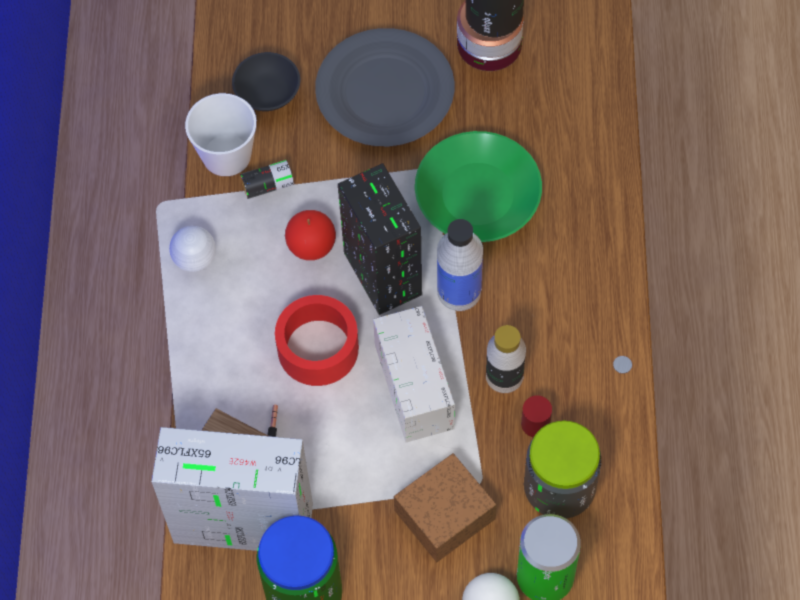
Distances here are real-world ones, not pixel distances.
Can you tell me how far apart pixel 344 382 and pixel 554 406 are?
0.254m

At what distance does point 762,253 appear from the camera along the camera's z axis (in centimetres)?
326.5

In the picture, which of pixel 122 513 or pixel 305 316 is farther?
pixel 122 513

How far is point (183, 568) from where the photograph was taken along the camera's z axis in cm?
228.1

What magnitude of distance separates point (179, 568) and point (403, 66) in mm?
730

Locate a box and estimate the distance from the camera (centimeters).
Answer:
(381, 238), 226.7 centimeters

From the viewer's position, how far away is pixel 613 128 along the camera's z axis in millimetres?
2533

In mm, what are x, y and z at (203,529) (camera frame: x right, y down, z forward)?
(-223, 260, 2239)

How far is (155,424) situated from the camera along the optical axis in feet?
10.330

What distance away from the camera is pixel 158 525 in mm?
3073

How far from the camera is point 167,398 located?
3.168 metres

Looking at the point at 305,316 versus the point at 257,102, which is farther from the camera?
the point at 257,102

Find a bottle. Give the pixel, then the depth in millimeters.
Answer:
(459, 266), 2318 millimeters

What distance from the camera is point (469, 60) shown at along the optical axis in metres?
2.564

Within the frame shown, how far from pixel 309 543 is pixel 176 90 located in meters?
1.466

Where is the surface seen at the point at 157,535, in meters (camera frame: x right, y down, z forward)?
(-0.377, 0.366, 3.066)

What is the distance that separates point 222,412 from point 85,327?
3.259 feet

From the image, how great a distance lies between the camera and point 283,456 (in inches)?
83.66
